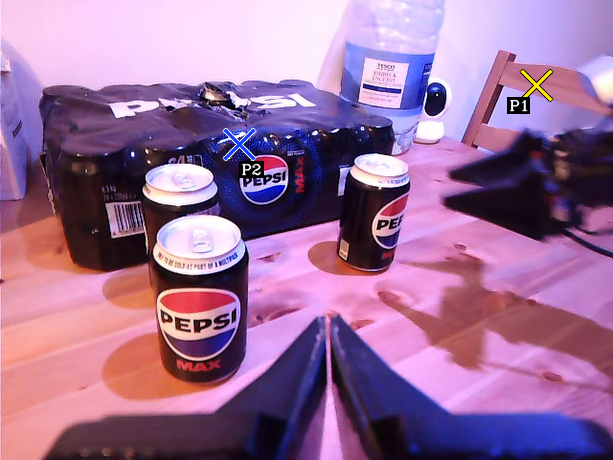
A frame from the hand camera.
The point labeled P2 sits 0.448 m from the camera.
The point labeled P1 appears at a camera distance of 0.869 m.
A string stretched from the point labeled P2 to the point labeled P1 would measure 0.701 m.
